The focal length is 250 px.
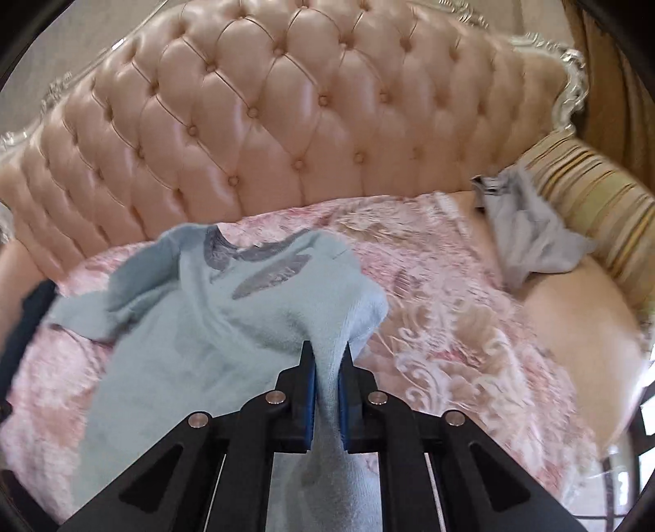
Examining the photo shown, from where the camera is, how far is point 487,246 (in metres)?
0.33

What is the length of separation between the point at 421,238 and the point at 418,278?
102 mm

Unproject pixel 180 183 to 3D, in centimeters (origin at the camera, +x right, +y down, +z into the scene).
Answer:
(-28.6, -19.6, 41.9)

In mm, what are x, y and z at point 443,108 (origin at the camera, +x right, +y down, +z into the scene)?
(249, -357, 384)

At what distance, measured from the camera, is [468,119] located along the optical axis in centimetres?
39.6

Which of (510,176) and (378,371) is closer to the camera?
(378,371)

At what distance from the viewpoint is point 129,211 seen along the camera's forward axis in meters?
0.42

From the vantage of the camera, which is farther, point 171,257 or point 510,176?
point 510,176

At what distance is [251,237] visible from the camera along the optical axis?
0.40 metres

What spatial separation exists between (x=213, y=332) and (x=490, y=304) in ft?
0.99

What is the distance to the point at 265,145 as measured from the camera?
1.344 feet

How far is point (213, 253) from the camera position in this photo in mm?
313

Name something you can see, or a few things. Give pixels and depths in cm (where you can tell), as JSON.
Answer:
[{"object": "tufted peach leather headboard", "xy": [266, 123], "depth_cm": 38.3}, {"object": "beige-and-gold striped cushion", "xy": [594, 197]}]

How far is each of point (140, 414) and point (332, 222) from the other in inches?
14.91

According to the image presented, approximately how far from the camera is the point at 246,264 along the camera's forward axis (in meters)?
0.29

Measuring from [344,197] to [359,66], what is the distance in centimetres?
27.6

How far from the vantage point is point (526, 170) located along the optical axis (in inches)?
12.54
